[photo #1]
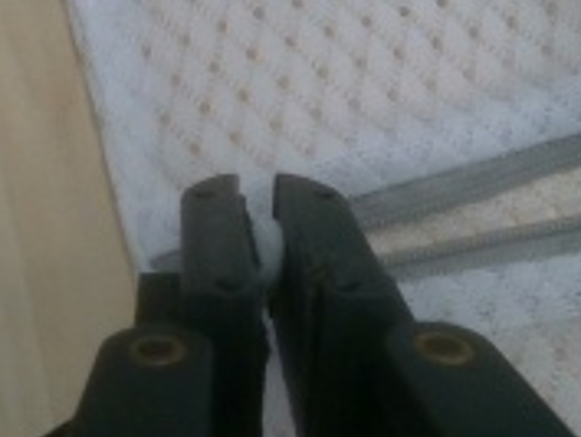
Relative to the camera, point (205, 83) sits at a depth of 12.8 cm.
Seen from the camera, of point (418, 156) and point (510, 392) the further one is point (418, 156).
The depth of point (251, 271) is 7.7 cm.
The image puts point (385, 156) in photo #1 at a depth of 12.5 cm.
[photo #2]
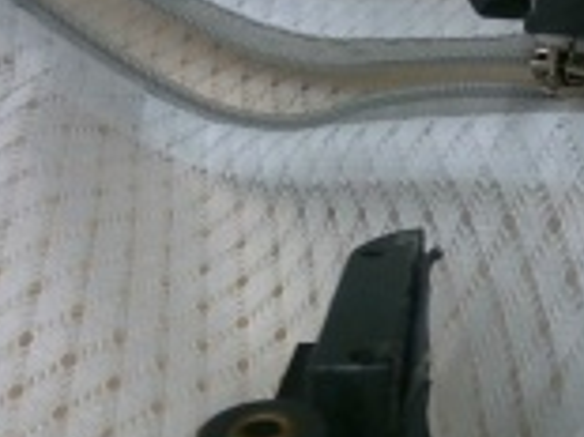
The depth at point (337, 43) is 15.2 cm.
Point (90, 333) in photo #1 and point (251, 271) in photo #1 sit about 5.4 cm from each other.
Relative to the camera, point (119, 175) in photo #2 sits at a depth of 14.1 cm.
